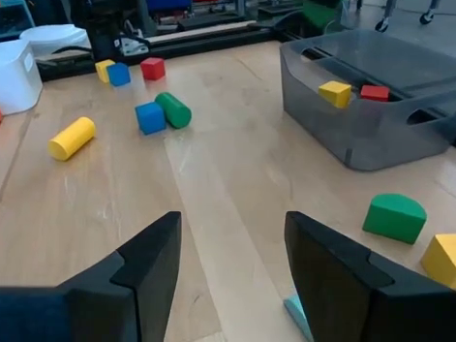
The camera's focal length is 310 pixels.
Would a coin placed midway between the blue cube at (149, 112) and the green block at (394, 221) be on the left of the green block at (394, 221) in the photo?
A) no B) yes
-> B
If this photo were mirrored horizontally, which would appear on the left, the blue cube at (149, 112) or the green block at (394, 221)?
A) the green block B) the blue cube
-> A
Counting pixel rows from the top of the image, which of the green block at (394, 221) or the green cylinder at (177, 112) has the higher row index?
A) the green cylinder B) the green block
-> B
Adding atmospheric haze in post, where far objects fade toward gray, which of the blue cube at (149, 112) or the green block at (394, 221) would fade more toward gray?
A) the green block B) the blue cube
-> B
